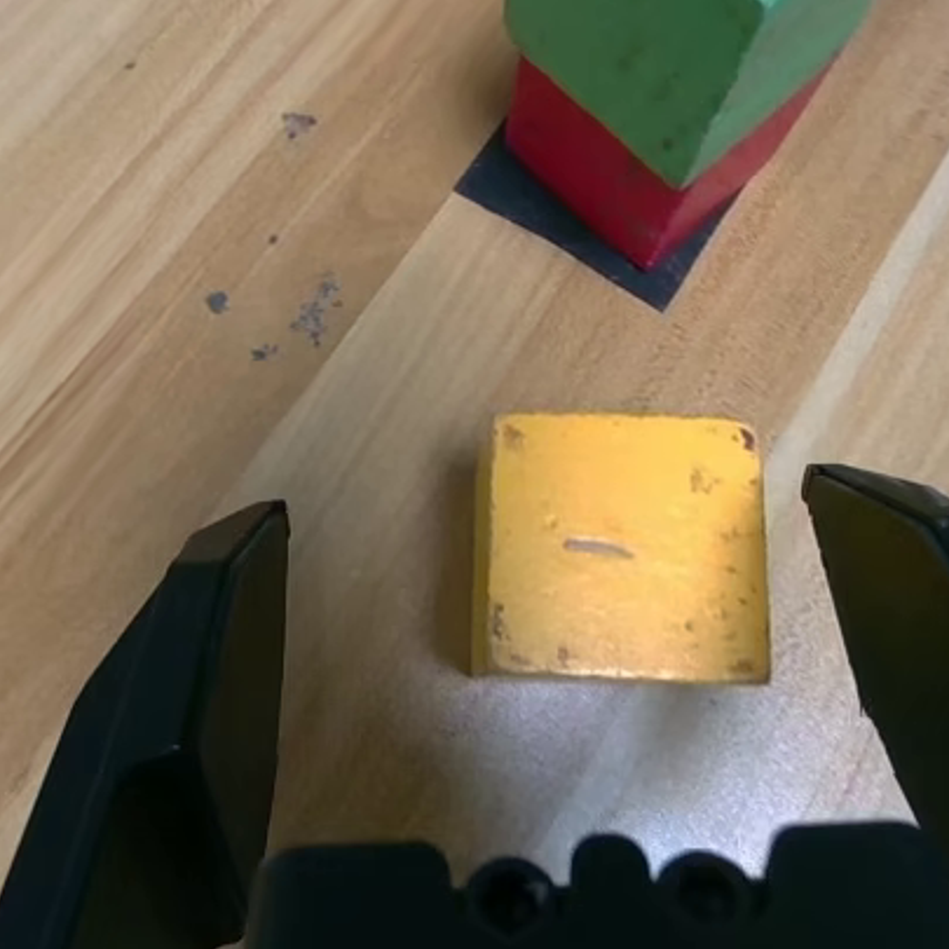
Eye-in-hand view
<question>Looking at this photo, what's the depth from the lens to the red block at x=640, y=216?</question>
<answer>~6.8 inches</answer>
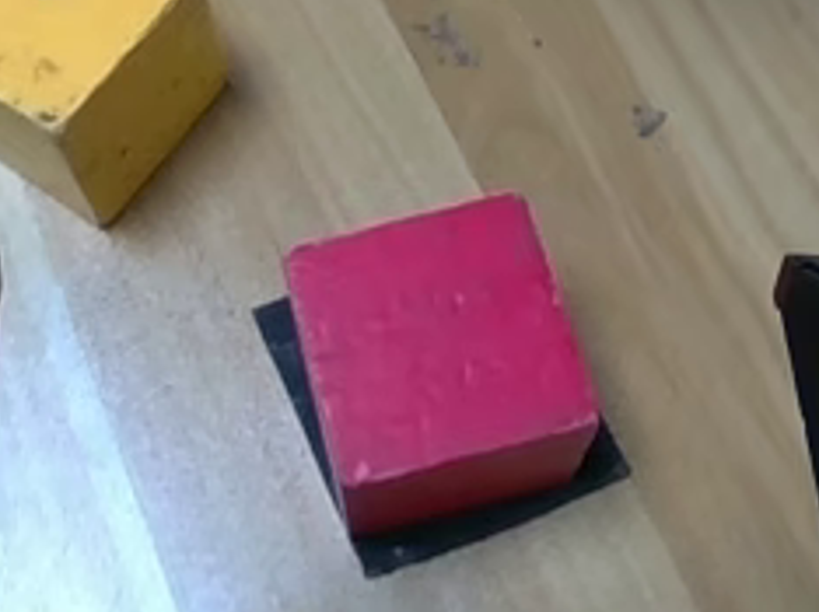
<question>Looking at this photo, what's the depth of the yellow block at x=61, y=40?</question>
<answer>~9.6 inches</answer>
